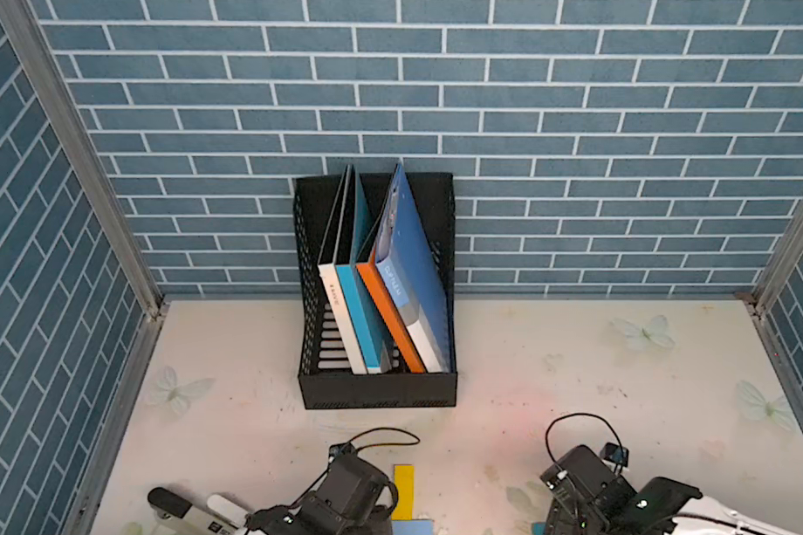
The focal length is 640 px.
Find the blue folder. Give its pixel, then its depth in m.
(416, 289), 0.965 m
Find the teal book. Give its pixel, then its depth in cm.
(361, 301), 89.8 cm
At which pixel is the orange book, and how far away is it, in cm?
(414, 366), 101.3 cm
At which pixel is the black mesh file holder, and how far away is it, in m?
(377, 305), 0.920 m
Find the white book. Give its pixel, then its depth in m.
(332, 278), 0.860 m
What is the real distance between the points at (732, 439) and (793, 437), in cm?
9.8
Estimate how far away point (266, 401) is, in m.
1.086
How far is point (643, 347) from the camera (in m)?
1.175
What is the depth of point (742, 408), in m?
1.096
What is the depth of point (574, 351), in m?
1.165
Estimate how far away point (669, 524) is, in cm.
58.8
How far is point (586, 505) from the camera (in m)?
0.686
